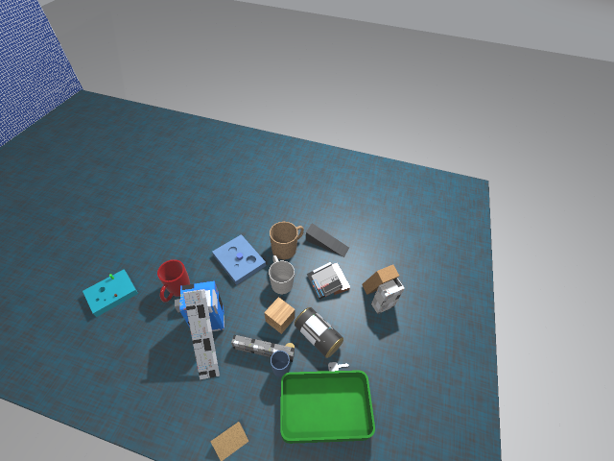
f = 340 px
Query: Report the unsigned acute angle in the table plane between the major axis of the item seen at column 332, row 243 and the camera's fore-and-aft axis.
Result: 66 deg
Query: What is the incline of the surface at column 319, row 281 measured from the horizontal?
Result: 17 deg
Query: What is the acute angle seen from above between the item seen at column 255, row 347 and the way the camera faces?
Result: 81 deg
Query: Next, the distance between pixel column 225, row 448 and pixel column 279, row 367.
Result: 8 in
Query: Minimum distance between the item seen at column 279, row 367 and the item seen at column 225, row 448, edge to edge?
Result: 5 in
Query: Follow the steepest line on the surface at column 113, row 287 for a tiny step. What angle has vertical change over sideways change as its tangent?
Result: 0 deg
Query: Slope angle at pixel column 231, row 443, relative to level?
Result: 36 deg
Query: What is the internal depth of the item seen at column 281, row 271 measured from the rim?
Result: 3 in
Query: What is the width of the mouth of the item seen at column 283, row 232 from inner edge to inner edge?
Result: 3 in
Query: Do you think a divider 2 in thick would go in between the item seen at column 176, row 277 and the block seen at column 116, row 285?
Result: yes
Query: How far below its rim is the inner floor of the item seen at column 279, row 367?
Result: 3 in
